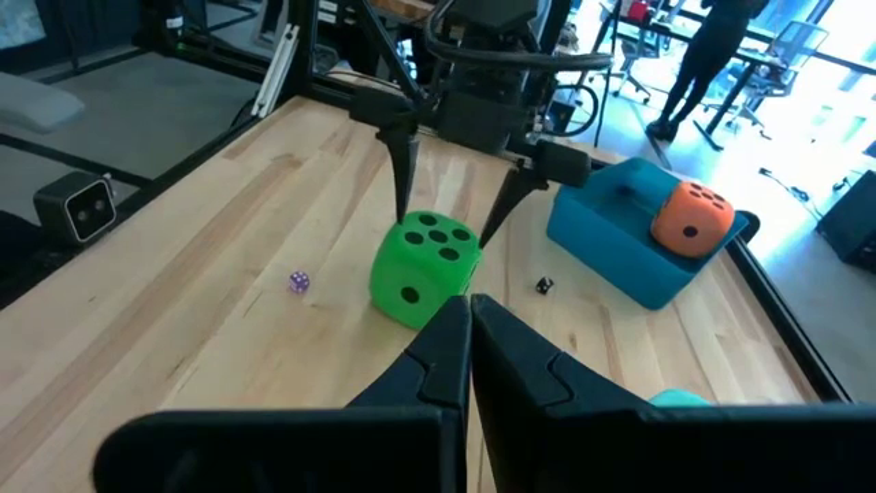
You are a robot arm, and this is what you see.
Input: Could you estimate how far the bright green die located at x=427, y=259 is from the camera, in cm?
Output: Roughly 35.5 cm.
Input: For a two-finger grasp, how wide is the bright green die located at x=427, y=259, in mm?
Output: It measures about 77 mm.
